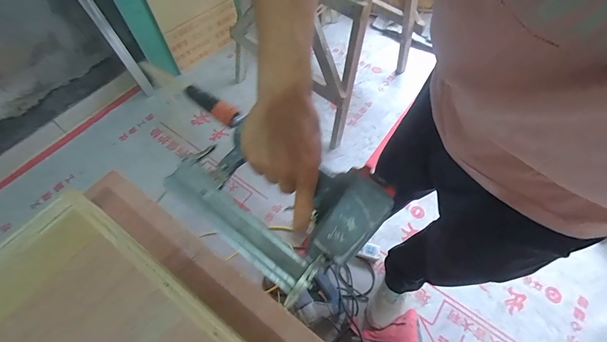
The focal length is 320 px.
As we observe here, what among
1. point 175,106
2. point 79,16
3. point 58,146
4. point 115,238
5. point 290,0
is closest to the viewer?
point 290,0

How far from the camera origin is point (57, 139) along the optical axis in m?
1.334

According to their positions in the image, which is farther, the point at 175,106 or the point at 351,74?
the point at 175,106

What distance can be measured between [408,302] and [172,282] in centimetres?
94.6

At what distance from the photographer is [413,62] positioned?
5.342 feet

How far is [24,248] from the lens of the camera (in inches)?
14.06

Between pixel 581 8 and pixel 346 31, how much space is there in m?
1.665

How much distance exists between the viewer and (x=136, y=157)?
1.388 metres

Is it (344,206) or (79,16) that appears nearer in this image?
(344,206)

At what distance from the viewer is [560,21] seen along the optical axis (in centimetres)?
19.9

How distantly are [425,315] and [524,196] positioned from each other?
0.788m

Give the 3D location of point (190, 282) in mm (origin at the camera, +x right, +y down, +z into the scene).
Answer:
(-138, 136, 397)

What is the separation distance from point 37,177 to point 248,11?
1020 mm

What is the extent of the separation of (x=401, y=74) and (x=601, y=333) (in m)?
1.258

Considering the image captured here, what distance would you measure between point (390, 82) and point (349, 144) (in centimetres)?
44.0

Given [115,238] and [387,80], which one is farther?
[387,80]

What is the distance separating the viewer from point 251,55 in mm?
1446

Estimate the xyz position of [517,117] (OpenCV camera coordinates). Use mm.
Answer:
(181, -45, 274)

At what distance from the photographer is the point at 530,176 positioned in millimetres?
393

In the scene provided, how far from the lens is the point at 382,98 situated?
5.154ft

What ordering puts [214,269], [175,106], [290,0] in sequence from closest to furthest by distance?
1. [290,0]
2. [214,269]
3. [175,106]

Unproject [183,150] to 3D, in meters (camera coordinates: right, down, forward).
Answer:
(-0.520, -0.090, 1.407)

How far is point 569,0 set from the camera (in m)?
0.189
